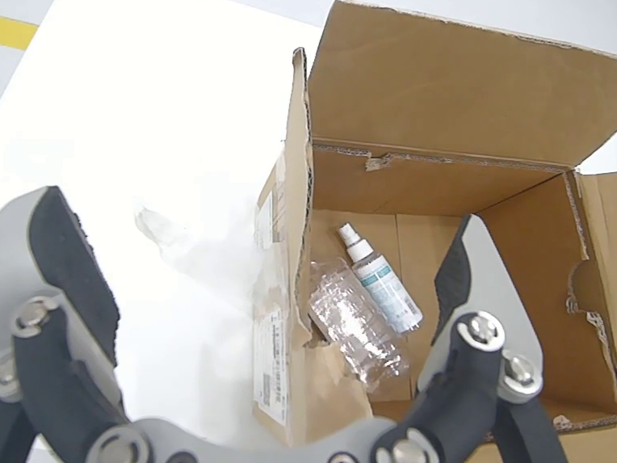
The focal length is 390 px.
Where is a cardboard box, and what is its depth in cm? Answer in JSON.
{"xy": [419, 123], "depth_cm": 33.7}
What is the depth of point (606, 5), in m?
1.954
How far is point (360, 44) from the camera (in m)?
0.275
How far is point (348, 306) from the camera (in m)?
0.421
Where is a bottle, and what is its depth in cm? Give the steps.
Position in the image: (372, 267)
Edges: (341, 225), (413, 328)
Size in pixels = √((413 − 341)² + (328 − 225)²) = 126 px
Real size ≈ 13.8 cm
Distance from the camera = focal length × real size ÷ size in pixels = 390 × 13.8 ÷ 126 = 42.7 cm
